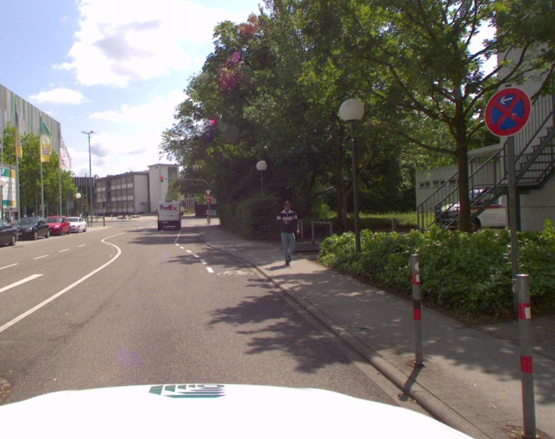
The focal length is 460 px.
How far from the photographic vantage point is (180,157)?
131ft

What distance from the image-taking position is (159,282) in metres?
9.84

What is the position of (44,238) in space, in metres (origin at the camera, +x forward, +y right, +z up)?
(29.35, -16.19, -1.34)

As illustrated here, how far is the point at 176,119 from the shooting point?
44.2 metres

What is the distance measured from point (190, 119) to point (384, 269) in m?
36.7

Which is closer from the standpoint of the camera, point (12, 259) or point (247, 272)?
point (247, 272)

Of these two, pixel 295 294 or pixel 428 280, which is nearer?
pixel 428 280

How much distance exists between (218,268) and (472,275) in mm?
6723

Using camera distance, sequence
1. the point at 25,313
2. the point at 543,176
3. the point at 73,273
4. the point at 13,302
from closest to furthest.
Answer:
the point at 25,313 < the point at 13,302 < the point at 73,273 < the point at 543,176

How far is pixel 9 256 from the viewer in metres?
16.4

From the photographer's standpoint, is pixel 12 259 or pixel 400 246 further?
pixel 12 259

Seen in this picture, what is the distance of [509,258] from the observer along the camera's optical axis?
23.9 feet

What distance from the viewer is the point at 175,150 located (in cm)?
4405

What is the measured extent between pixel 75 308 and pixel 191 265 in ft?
19.7

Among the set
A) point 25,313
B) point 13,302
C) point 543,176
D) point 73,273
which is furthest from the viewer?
point 543,176

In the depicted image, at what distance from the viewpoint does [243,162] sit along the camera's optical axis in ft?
106

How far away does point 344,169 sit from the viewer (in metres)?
27.9

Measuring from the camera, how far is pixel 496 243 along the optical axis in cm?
762

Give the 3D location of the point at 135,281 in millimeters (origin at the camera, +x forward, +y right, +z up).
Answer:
(9918, -3229, -1371)

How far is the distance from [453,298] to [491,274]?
1.83 feet

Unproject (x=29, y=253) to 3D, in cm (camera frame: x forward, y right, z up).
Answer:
(1745, -1030, -143)

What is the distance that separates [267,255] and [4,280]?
26.3ft

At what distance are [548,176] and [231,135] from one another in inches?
689
